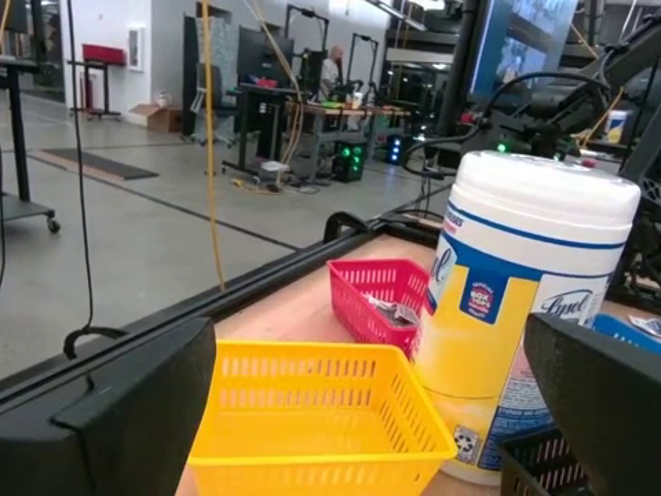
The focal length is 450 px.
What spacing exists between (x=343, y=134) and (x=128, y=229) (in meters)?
2.224

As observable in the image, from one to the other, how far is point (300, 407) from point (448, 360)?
115 mm

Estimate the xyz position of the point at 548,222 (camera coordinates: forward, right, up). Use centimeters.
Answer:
(25.5, 12.4, 1.4)

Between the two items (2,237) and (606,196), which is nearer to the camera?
(606,196)

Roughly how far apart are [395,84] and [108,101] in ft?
10.168

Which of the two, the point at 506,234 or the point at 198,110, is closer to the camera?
the point at 506,234

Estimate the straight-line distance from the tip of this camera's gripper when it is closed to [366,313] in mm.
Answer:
321

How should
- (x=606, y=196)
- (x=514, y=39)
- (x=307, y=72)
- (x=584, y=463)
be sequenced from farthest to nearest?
(x=307, y=72) > (x=514, y=39) > (x=606, y=196) > (x=584, y=463)

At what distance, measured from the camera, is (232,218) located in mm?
2786

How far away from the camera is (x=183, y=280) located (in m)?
1.957

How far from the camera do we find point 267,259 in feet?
7.478

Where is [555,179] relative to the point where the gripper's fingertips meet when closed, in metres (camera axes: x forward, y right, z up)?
(0.145, 0.119, 0.059)

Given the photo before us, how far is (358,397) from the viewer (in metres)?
0.342

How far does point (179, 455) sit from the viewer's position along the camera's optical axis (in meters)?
0.088

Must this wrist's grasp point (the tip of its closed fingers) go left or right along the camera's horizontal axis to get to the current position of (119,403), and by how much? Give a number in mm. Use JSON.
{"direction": "left", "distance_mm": 41}

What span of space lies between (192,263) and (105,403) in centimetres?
216.5

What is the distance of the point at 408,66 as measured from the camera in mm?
4341

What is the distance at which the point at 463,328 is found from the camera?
0.960 ft

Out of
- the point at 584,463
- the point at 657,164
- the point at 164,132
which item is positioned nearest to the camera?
the point at 584,463

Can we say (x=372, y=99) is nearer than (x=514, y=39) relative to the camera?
No

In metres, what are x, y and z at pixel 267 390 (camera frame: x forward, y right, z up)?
(0.325, -0.046, -0.105)

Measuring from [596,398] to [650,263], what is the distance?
28.82 inches

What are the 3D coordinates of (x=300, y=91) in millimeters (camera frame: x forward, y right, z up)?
(3718, -248, 1300)

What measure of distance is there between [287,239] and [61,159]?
2301 millimetres

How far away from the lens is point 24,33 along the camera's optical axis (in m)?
2.033

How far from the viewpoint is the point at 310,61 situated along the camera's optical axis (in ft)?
12.655

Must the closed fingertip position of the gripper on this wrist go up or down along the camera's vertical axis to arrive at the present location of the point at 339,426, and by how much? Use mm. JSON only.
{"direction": "down", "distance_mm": 112}
